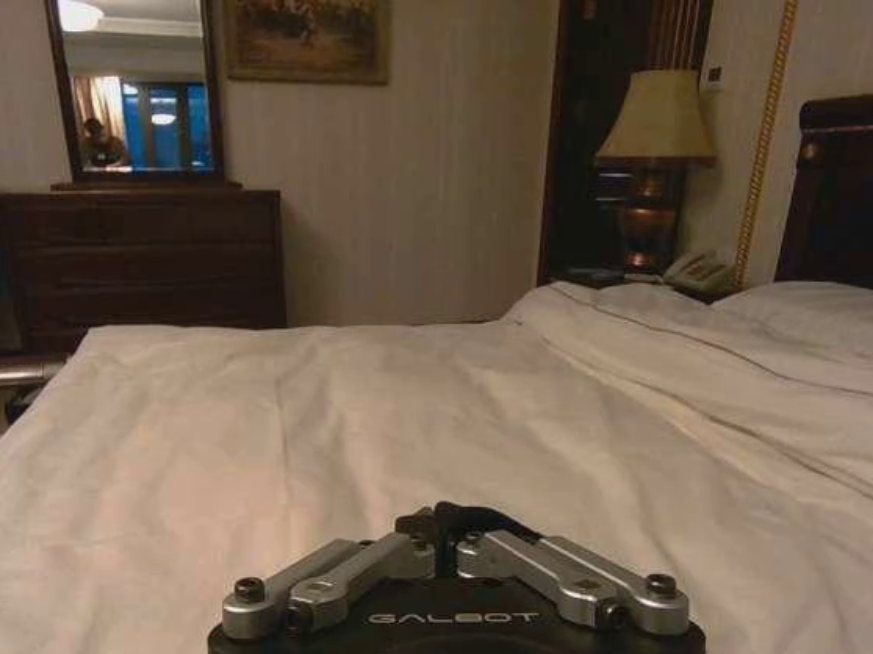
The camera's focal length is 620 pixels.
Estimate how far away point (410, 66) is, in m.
3.087
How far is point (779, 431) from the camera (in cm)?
87.5
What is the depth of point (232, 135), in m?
2.962
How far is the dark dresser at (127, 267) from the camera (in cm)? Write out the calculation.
True size ≈ 111.8 cm
Endpoints: (3, 274), (281, 259)
Size in the image = √((281 − 3)² + (274 − 259)²) = 278 px
Depth = focal length × true size ÷ size in the image = 620 × 111.8 ÷ 278 = 249.3 cm
